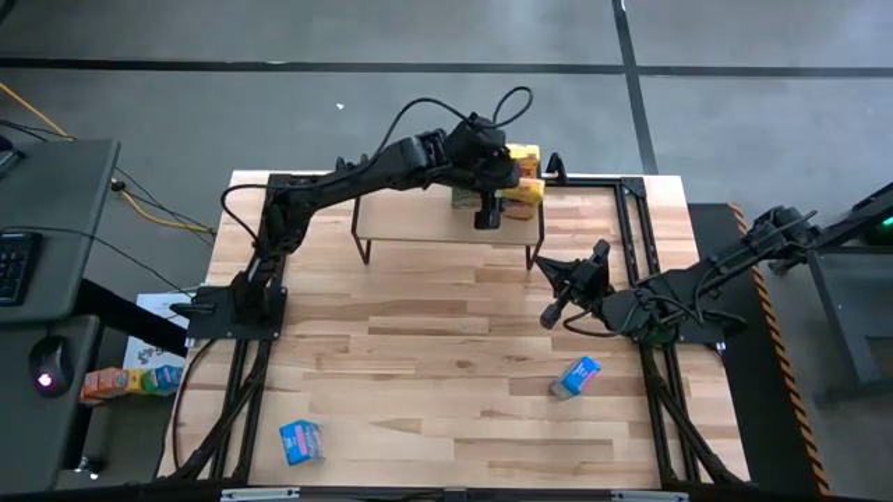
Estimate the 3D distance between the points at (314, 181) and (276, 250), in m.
0.137
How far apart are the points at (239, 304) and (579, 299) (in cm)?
66.0
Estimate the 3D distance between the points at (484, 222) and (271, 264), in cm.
39.9
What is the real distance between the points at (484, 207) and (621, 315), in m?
0.299
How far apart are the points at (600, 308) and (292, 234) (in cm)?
51.6
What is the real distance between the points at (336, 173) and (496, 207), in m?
0.284
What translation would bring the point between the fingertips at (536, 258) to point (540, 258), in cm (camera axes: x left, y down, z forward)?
-0.6, 0.0, -0.9
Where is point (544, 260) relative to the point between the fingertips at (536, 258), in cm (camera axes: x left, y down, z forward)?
-1.2, 0.2, -1.3
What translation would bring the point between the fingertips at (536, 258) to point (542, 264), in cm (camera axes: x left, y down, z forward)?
-0.7, 1.0, -1.5
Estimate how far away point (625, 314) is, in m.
0.651
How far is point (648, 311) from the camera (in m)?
0.645
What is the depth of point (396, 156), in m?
0.692
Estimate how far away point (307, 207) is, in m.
0.689
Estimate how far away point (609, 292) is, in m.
0.736
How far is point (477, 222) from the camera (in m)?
0.806
